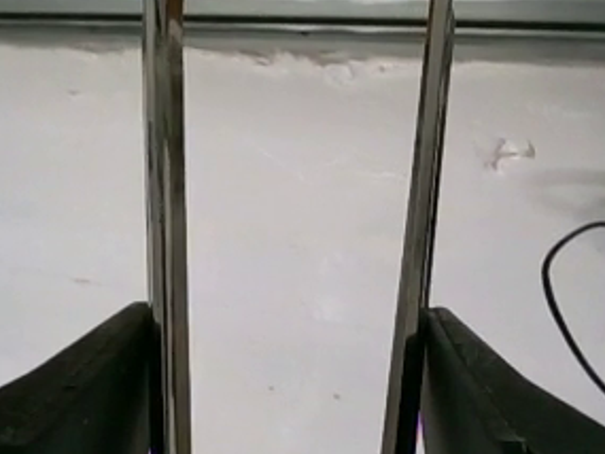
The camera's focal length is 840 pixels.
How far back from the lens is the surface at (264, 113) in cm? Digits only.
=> 31.6
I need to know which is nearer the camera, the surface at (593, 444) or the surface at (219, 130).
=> surface at (593, 444)
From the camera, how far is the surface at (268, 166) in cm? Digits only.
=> 33.5
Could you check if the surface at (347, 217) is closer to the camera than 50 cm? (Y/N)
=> Y
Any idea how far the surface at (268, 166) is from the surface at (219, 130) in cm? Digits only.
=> 2.4
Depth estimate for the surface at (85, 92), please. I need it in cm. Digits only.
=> 34.4
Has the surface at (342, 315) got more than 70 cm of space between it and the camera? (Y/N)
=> N
